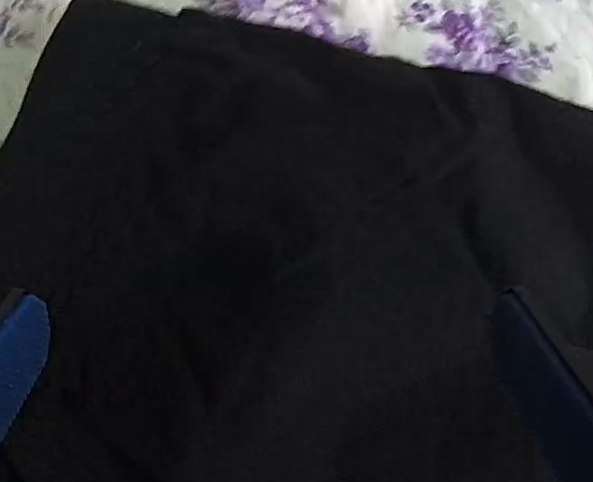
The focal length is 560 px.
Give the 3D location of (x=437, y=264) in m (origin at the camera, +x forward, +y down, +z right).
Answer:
(0.160, 0.008, 0.041)

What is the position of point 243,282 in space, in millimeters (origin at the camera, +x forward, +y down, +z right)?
(147, 11, -14)

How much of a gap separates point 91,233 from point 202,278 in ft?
0.104

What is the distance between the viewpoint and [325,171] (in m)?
0.151

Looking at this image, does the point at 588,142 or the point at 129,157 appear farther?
the point at 588,142

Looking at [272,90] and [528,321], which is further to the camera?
[272,90]

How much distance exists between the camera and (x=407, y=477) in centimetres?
14.7

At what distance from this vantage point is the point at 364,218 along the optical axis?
0.503 ft

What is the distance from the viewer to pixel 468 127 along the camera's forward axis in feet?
0.529

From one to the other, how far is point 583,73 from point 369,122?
0.134 metres

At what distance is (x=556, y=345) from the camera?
9.1cm

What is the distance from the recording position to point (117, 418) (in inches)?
5.28

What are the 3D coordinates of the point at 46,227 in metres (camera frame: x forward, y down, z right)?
(0.140, -0.002, -0.067)

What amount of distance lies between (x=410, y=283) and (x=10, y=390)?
0.354 ft

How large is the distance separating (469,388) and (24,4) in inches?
8.40

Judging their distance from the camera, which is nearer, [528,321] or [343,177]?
[528,321]

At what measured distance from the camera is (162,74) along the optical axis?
148mm

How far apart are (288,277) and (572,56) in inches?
6.83

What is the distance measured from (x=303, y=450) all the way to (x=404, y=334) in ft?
0.141

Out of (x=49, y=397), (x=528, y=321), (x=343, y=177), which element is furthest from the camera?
(x=343, y=177)

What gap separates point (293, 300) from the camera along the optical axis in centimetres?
14.9

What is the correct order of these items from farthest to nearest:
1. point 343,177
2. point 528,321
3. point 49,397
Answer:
point 343,177 → point 49,397 → point 528,321

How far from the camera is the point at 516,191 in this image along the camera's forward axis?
166 mm
